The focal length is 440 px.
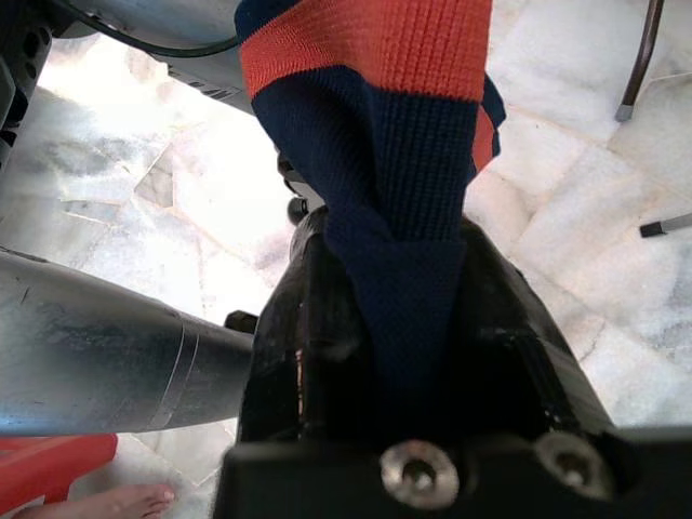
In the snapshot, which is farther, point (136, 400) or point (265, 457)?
point (136, 400)

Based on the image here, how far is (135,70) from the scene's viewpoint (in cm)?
99.9

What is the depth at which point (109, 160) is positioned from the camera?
0.946 metres

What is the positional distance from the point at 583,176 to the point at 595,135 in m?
0.087

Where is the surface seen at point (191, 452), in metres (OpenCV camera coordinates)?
(-0.281, 0.364, 0.793)

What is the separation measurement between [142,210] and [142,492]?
1.742 feet

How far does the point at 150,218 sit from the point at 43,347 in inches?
28.45

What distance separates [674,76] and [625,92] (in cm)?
11.9

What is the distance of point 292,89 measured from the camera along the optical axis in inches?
3.26

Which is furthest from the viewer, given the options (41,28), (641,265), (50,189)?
(50,189)

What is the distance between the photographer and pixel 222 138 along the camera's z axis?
899 mm

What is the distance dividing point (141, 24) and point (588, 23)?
3.073 feet

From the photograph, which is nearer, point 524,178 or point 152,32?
point 152,32

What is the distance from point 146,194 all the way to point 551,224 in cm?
80.1

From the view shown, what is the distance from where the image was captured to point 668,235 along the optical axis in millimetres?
770

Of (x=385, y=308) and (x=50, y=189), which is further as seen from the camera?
(x=50, y=189)

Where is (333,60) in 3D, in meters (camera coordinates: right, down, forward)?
(-0.002, -0.034, 0.076)

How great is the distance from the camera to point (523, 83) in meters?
0.868

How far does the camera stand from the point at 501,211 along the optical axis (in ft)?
2.678

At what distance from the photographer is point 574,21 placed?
0.888 metres

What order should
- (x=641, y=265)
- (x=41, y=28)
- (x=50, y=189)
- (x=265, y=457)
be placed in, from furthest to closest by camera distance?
1. (x=50, y=189)
2. (x=641, y=265)
3. (x=41, y=28)
4. (x=265, y=457)

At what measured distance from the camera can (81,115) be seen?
39.53 inches

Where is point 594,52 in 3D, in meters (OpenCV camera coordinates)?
(0.496, -0.402, 0.865)
